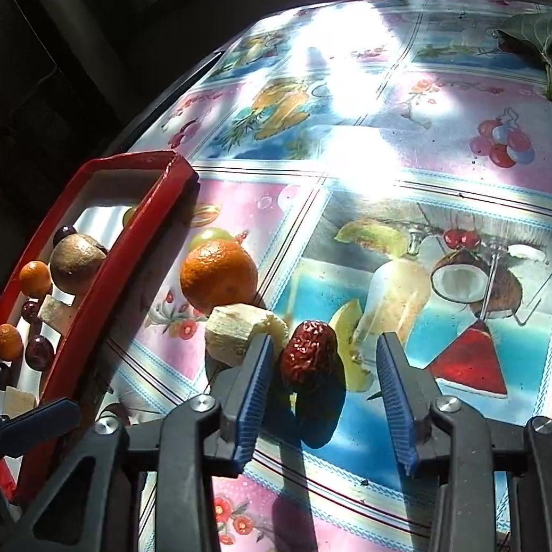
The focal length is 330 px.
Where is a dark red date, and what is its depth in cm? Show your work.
Location: (307, 360)
Endpoints: (292, 388), (328, 325)
Size in the image = √((328 − 292)² + (388 − 325)²) = 73 px
Real size ≈ 2.8 cm
Depth = focal length × real size ÷ size in the image = 330 × 2.8 ÷ 73 = 12.7 cm
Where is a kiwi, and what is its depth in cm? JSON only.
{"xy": [76, 259], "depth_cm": 17.8}
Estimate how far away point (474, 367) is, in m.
0.112
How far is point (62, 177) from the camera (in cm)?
120.4
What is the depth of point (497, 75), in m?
0.207
